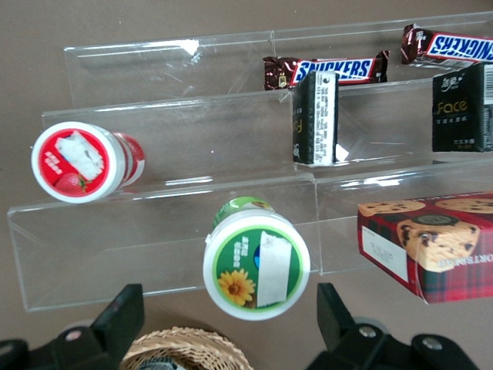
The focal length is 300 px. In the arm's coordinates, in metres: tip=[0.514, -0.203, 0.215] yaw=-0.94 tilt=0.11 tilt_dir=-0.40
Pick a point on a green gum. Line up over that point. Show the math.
Green gum: at (256, 261)
Where the gripper would land: (231, 287)
Error right in the image ≈ 0.012 m
Error up in the image ≈ 0.016 m
Image right, in the arm's axes = (cos(yaw), sin(yaw)) = (cos(-0.94), sin(-0.94)) = (0.590, -0.808)
Image up, in the arm's axes = (-sin(yaw), cos(yaw)) = (0.808, 0.590)
Move = error right * image right + error up * image up = 0.012 * (0.590, -0.808) + 0.016 * (0.808, 0.590) = (0.020, 0.000) m
Target = tip + move = (0.514, -0.203) + (0.020, 0.000) = (0.534, -0.203) m
Distance to move = sqrt(0.020^2 + 0.000^2) = 0.02000 m
Lined up to begin with (within 0.02 m)? 0.02000 >= 0.02, so no
